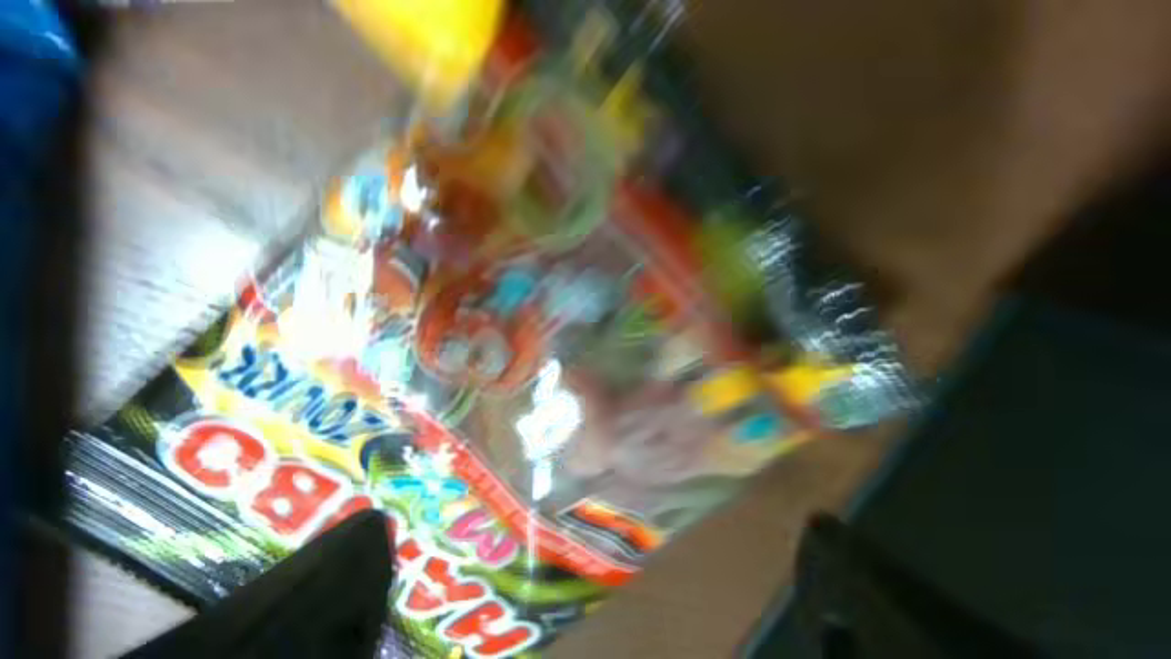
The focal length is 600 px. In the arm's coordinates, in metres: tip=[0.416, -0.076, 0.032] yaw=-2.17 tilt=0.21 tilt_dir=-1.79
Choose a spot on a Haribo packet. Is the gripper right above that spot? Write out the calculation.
Haribo packet: at (549, 365)
Going straight down, the gripper lands at: (557, 441)
Gap right in the picture ≈ -0.002 m
Gap up in the picture ≈ 0.018 m
Picture right, in the arm's axes = (cos(yaw), sin(yaw)) = (cos(-2.17), sin(-2.17)) = (-0.564, -0.826)
Picture up, in the arm's axes = (-sin(yaw), cos(yaw)) = (0.826, -0.564)
Move = gap right × picture right + gap up × picture up = -0.002 × (-0.564, -0.826) + 0.018 × (0.826, -0.564) = (0.016, -0.008) m
New position = tip + move = (0.416, -0.076) + (0.016, -0.008) = (0.432, -0.084) m
Distance to move = √(0.016² + (-0.008)²) = 0.018 m
Lined up (within 0.02 m)? 0.018 < 0.02, so yes
